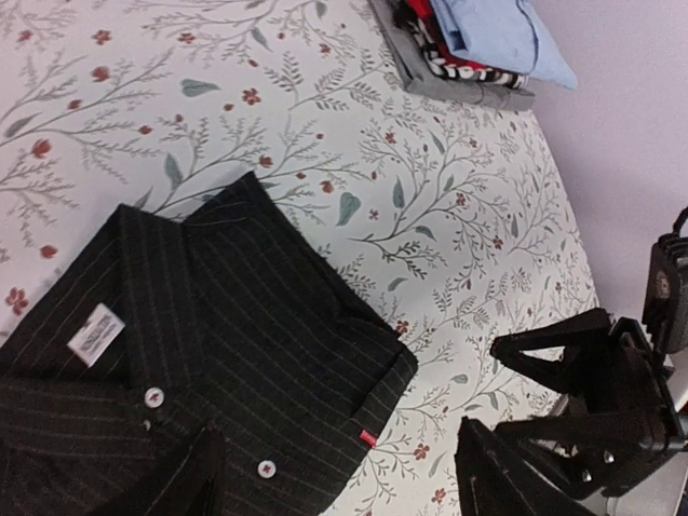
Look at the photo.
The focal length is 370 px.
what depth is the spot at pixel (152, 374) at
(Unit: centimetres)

17.9 centimetres

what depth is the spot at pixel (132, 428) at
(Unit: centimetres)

16.7 centimetres

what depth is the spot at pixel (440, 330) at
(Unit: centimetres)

34.1 centimetres

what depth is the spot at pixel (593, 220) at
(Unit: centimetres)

57.7 centimetres

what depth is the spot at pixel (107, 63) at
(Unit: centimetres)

21.8 centimetres

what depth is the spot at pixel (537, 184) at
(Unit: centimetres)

49.7 centimetres

